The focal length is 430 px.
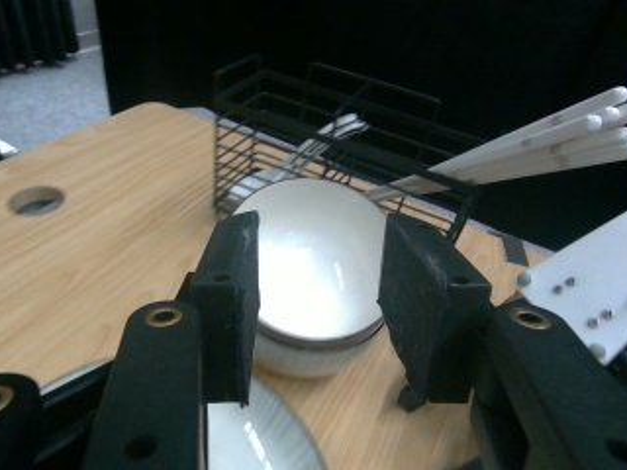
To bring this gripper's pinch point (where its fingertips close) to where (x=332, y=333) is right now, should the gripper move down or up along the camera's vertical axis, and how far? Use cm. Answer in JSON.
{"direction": "down", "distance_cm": 4.8}

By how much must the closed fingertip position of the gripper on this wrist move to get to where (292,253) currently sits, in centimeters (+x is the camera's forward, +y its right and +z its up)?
(15.4, -1.5, -0.4)

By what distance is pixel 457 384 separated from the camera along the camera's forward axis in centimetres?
8.0

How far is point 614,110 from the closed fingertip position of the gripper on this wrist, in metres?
0.167

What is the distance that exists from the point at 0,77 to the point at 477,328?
8.238 ft

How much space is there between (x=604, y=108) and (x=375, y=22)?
110.0 cm

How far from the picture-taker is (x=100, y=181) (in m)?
0.429

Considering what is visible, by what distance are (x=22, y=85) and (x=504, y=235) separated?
2223 millimetres

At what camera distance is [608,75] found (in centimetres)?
100.7

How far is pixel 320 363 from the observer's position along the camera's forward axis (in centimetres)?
25.0

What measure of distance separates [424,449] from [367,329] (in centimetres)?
9.6

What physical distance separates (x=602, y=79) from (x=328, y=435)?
3.604 feet

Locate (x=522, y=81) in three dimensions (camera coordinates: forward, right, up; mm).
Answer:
(1086, 512, 380)

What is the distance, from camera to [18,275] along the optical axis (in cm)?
31.9

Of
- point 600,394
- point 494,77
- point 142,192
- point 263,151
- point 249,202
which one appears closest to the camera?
point 600,394

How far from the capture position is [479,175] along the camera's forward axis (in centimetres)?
26.9

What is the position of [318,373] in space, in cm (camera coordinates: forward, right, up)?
(26.5, 0.2, -8.6)

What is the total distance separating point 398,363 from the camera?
323 mm

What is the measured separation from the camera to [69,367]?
27.0 cm

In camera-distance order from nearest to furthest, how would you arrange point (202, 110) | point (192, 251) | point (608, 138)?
point (608, 138) < point (192, 251) < point (202, 110)

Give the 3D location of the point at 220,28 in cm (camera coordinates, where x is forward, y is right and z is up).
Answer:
(140.1, -31.3, 69.2)

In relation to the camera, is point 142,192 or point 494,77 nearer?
point 142,192

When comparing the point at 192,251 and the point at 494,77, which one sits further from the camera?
the point at 494,77

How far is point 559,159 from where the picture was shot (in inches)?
8.98

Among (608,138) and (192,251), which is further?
(192,251)

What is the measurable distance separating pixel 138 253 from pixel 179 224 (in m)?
0.052

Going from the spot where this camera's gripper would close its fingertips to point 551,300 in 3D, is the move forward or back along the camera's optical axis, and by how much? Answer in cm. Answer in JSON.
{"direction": "forward", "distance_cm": 10.6}
